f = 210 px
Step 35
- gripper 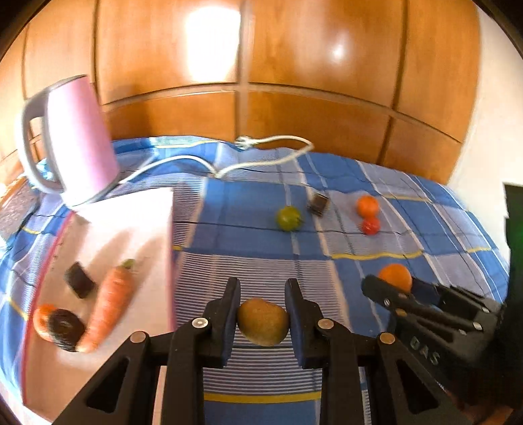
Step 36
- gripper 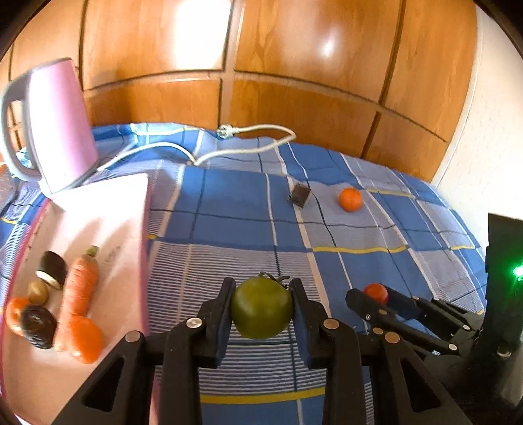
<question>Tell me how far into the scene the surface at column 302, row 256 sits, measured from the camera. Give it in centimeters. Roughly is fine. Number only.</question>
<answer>23</answer>
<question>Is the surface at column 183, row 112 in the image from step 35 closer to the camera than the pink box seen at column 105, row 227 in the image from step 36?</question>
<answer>No.</answer>
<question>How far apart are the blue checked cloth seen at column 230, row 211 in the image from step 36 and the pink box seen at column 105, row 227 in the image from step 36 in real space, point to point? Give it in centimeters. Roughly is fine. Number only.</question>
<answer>16</answer>
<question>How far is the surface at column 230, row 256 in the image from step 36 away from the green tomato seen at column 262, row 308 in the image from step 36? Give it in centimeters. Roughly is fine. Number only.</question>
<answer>12</answer>
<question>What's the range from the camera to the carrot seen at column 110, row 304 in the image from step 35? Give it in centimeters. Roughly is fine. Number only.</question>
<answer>13</answer>
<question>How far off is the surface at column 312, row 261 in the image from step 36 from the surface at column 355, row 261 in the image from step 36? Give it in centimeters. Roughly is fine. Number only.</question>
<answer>6</answer>
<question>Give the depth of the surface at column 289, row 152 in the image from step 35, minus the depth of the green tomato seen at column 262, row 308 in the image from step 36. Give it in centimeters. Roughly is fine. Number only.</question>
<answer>36</answer>
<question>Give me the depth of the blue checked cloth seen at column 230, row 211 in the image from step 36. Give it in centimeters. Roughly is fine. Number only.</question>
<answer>26</answer>
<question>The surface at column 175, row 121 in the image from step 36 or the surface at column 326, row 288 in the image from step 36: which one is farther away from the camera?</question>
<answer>surface at column 175, row 121 in the image from step 36</answer>
